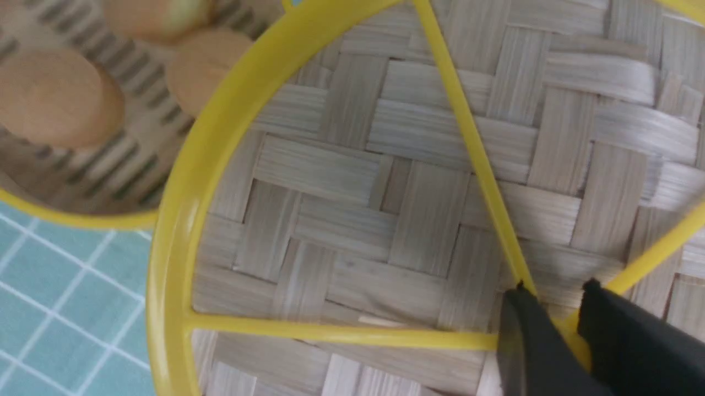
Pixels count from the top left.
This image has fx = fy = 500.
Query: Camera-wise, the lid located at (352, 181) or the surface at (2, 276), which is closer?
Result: lid located at (352, 181)
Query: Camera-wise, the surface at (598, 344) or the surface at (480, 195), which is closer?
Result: surface at (598, 344)
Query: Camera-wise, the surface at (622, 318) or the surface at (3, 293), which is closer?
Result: surface at (622, 318)
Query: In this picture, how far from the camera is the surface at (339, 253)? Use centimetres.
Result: 14.0
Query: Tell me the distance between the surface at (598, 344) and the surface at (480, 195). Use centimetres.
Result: 4.5
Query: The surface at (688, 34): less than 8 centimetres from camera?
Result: nope
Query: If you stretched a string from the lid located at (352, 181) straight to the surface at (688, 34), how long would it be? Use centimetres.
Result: 9.4
